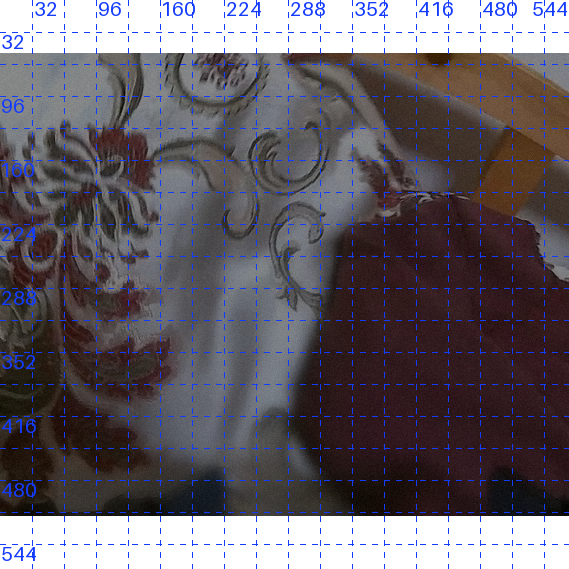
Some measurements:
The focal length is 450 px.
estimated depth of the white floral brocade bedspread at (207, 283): 214 millimetres
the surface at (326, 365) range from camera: 201 millimetres
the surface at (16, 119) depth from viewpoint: 165 millimetres
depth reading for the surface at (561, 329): 245 millimetres
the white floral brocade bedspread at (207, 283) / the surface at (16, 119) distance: 122 millimetres
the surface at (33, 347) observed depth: 149 millimetres
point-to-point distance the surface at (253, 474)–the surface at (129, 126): 171 millimetres
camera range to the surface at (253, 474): 168 millimetres
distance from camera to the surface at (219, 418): 180 millimetres
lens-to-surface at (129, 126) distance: 208 millimetres
